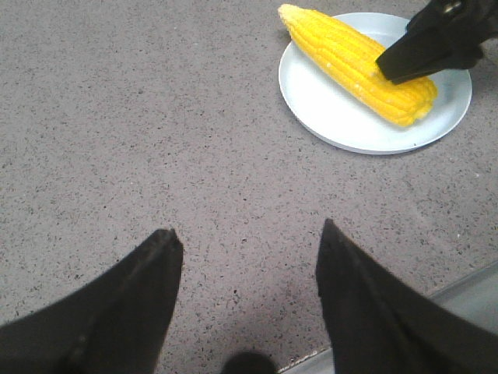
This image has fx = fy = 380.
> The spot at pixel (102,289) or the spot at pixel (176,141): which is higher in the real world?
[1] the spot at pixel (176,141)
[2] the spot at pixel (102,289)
[2]
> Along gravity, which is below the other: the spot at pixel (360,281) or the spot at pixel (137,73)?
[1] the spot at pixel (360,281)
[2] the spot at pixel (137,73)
[2]
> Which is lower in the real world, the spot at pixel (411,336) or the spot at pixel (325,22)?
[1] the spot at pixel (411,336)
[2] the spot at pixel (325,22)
[2]
